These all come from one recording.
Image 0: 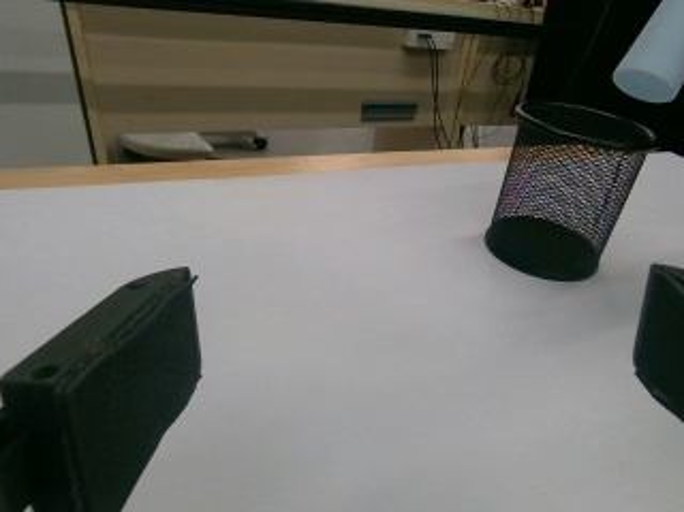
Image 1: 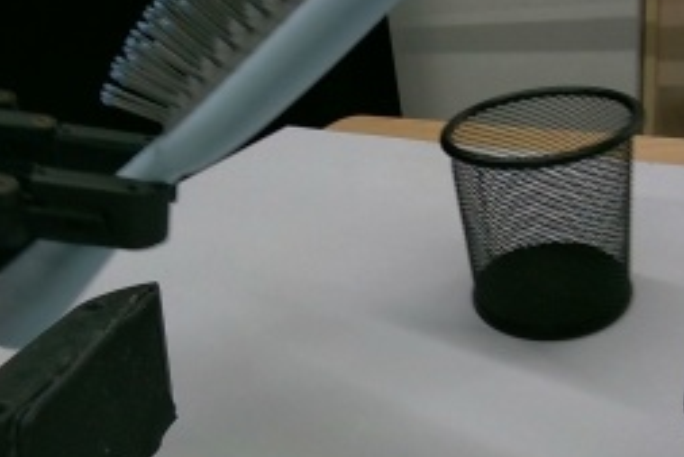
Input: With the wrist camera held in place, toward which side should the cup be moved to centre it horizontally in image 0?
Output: left
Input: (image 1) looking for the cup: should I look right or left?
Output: right
